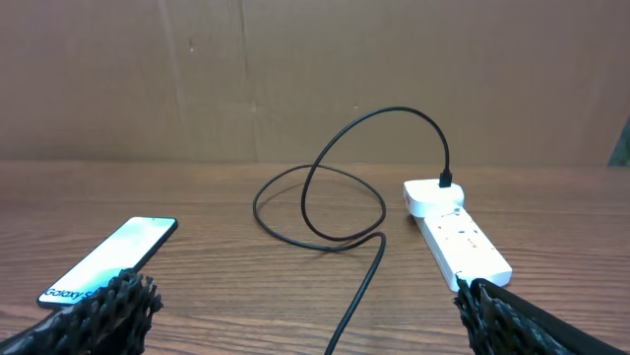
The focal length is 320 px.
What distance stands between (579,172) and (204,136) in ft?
2.27

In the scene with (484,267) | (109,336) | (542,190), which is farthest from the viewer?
(542,190)

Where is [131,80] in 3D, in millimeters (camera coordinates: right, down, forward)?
(-342, -181, 599)

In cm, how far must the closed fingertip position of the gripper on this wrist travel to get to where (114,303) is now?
5.1

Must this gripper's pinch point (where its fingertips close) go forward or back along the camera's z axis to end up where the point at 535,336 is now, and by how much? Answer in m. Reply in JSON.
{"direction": "back", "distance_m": 0.028}

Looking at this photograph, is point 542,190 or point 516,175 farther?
point 516,175

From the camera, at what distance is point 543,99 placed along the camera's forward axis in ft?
1.76

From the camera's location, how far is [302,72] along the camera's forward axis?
0.56 m

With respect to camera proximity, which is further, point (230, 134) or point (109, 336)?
point (230, 134)

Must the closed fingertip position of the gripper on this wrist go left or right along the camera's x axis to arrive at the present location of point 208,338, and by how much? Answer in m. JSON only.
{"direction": "left", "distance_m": 0.094}

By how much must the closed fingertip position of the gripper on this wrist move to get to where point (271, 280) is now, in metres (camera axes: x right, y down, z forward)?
(-0.045, 0.079, 0.254)

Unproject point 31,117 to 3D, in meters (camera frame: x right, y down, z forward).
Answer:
(-0.583, -0.121, 0.658)

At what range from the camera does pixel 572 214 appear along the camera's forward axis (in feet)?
1.45

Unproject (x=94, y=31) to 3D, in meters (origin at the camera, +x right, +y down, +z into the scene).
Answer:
(-0.389, -0.259, 0.566)

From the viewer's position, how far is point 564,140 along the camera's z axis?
1.847ft

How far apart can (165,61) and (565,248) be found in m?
0.67

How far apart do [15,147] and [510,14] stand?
3.271ft

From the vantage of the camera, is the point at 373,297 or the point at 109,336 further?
the point at 373,297

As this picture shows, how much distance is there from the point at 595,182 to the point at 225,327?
0.60 meters

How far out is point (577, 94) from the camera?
0.53 m

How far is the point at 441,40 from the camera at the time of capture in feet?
1.69

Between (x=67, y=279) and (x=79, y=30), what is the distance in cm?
46.1

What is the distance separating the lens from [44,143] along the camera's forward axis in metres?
0.68

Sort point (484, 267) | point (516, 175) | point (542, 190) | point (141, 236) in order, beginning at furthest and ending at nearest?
point (516, 175) → point (542, 190) → point (141, 236) → point (484, 267)

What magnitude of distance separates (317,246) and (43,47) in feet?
2.08

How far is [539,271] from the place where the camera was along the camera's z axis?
0.34 m

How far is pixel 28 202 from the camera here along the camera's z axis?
52.7 cm
